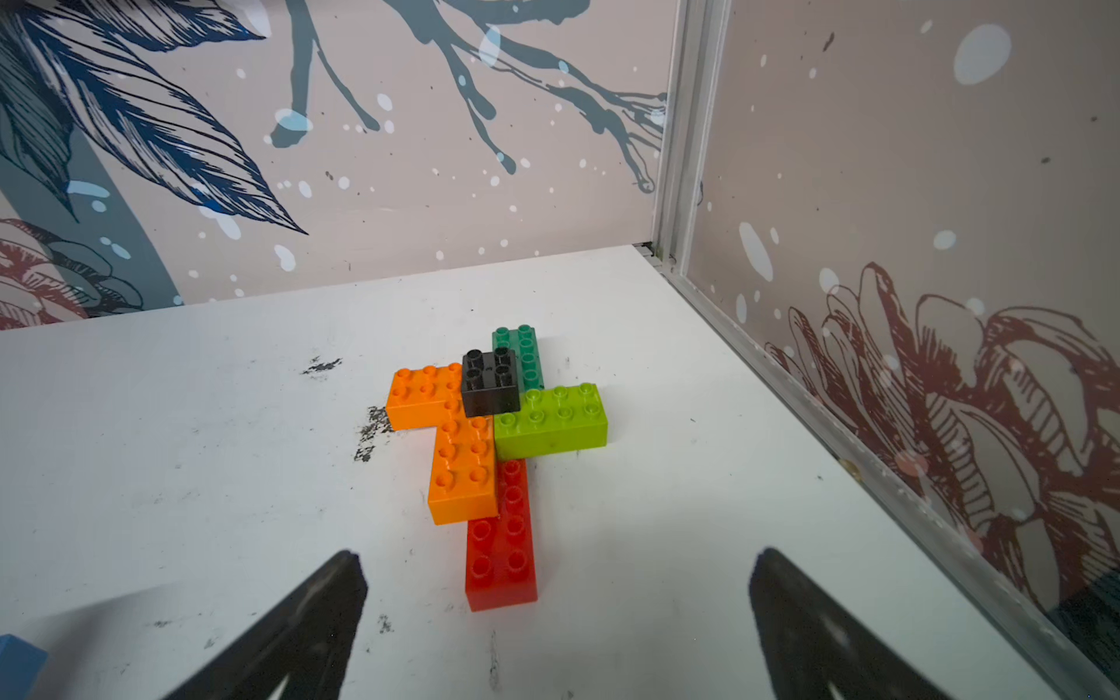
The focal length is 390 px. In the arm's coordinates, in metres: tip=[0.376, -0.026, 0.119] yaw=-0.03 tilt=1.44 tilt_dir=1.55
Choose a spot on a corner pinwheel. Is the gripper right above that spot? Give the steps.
Corner pinwheel: at (473, 462)
Where the gripper would land: below the picture
Error right in the picture ≈ -0.047 m
Error up in the picture ≈ 0.086 m
Picture right, in the arm's axes = (cos(yaw), sin(yaw)) = (cos(-0.03), sin(-0.03)) = (1.000, -0.030)
Picture up, in the arm's axes = (-sin(yaw), cos(yaw)) = (0.030, 1.000)
Move = error right * picture right + error up * picture up = -0.047 * (1.000, -0.030) + 0.086 * (0.030, 1.000) = (-0.044, 0.087) m
Goal = tip + move = (0.376, -0.026) + (-0.044, 0.087) = (0.332, 0.061) m
Length of the move = sqrt((-0.044)^2 + 0.087^2) = 0.097 m
Lined up (within 0.02 m)? 0.097 >= 0.02, so no
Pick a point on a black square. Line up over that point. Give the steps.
Black square: at (491, 383)
Where the gripper would land: below the picture
Error right in the picture ≈ -0.041 m
Error up in the picture ≈ 0.124 m
Picture right, in the arm's axes = (cos(yaw), sin(yaw)) = (cos(-0.03), sin(-0.03)) = (1.000, -0.030)
Picture up, in the arm's axes = (-sin(yaw), cos(yaw)) = (0.030, 1.000)
Move = error right * picture right + error up * picture up = -0.041 * (1.000, -0.030) + 0.124 * (0.030, 1.000) = (-0.037, 0.125) m
Goal = tip + move = (0.376, -0.026) + (-0.037, 0.125) = (0.339, 0.099) m
Length of the move = sqrt((-0.037)^2 + 0.125^2) = 0.130 m
Lined up already (within 0.02 m)? 0.130 >= 0.02, so no
